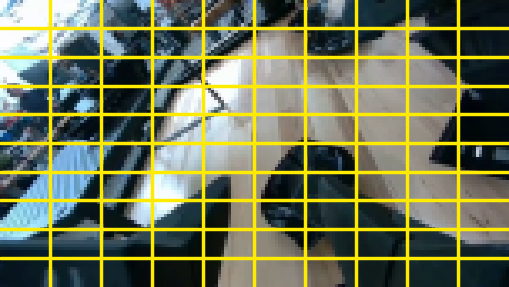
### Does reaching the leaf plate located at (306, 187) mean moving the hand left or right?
Right.

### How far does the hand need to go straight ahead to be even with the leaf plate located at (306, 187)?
0.118 m.

